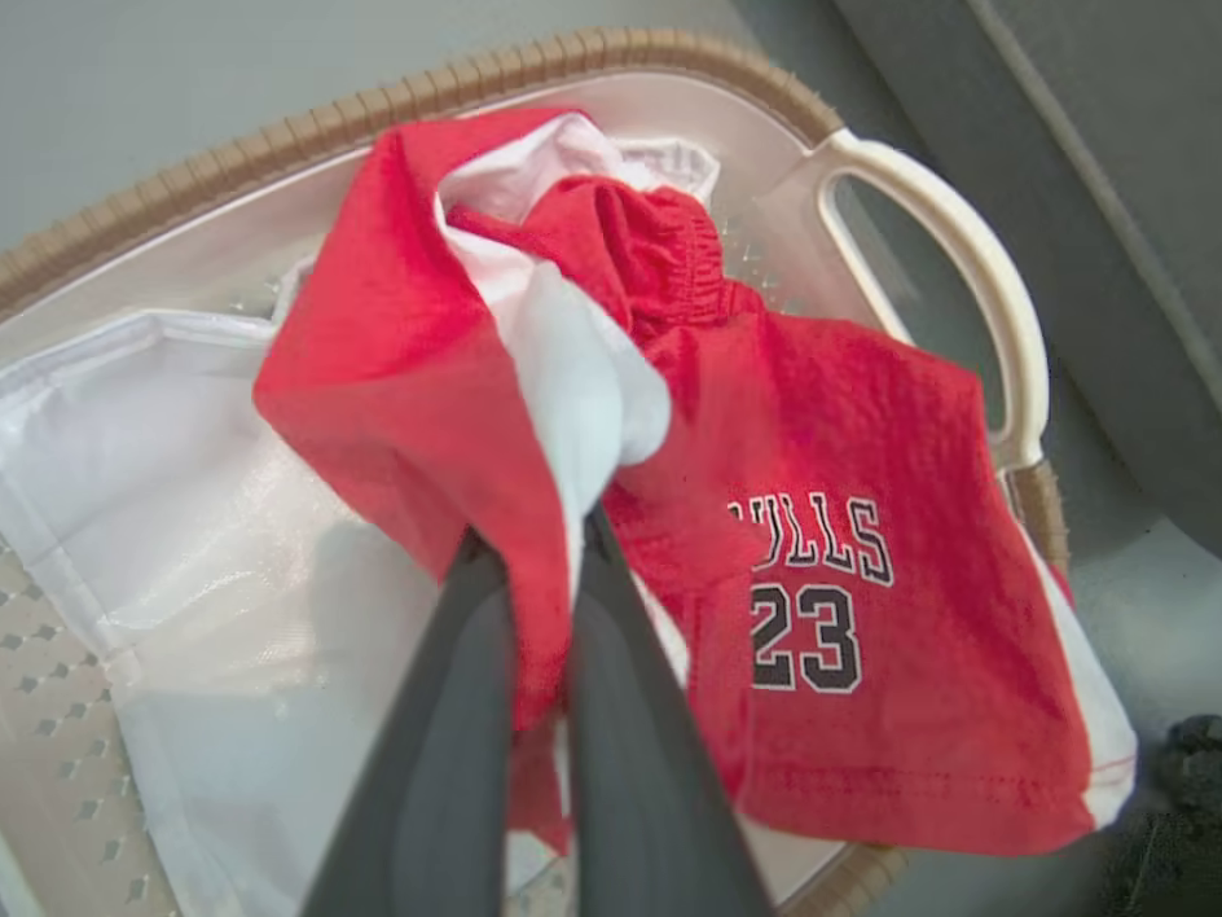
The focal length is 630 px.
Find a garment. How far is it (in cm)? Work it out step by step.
Location: (909, 711)
Edges: (313, 271), (1127, 792)
Span in the image = sqrt((1127 - 313)^2 + (792 - 271)^2) = 966 px
True span ≈ 25.5 cm
Distance = focal length * true span / span in the image = 630 * 25.5 / 966 = 16.6 cm
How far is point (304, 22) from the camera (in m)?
0.32
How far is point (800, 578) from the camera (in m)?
0.20
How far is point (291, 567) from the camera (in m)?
0.23
